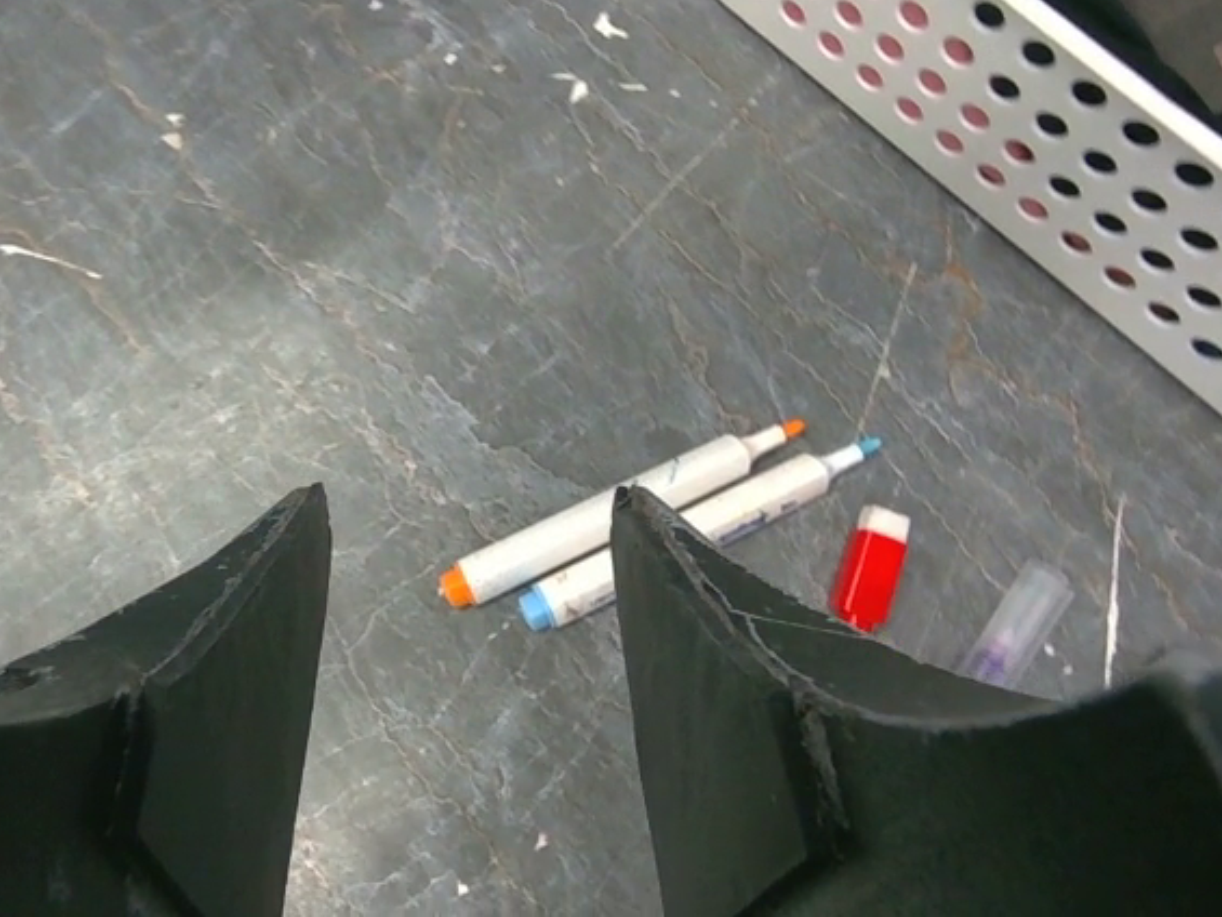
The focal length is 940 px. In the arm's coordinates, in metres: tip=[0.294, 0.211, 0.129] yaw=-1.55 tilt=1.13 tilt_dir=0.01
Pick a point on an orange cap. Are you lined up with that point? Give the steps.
Orange cap: pixel (455, 587)
Where the gripper would land, going straight down: (467, 557)
Error right in the picture ≈ -0.003 m
Error up in the picture ≈ -0.008 m
Picture right, in the arm's axes = (cos(yaw), sin(yaw)) = (cos(-1.55), sin(-1.55)) = (0.021, -1.000)
Picture up, in the arm's axes = (-sin(yaw), cos(yaw)) = (1.000, 0.021)
Move = error right × picture right + error up × picture up = -0.003 × (0.021, -1.000) + (-0.008) × (1.000, 0.021) = (-0.008, 0.003) m
New position = tip + move = (0.294, 0.211) + (-0.008, 0.003) = (0.286, 0.214) m
Length of the move = √((-0.008)² + 0.003²) = 0.009 m
Lined up (within 0.02 m)? 0.009 < 0.02, so yes
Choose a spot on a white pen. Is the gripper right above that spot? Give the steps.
White pen: pixel (556, 539)
Where the gripper would land, going straight down: (467, 557)
Error right in the picture ≈ 0.025 m
Error up in the picture ≈ 0.004 m
Picture right, in the arm's axes = (cos(yaw), sin(yaw)) = (cos(-1.55), sin(-1.55)) = (0.021, -1.000)
Picture up, in the arm's axes = (-sin(yaw), cos(yaw)) = (1.000, 0.021)
Move = error right × picture right + error up × picture up = 0.025 × (0.021, -1.000) + 0.004 × (1.000, 0.021) = (0.005, -0.025) m
New position = tip + move = (0.294, 0.211) + (0.005, -0.025) = (0.299, 0.186) m
Length of the move = √(0.005² + (-0.025)²) = 0.025 m
Lined up (within 0.02 m)? 0.025 ≥ 0.02, so no
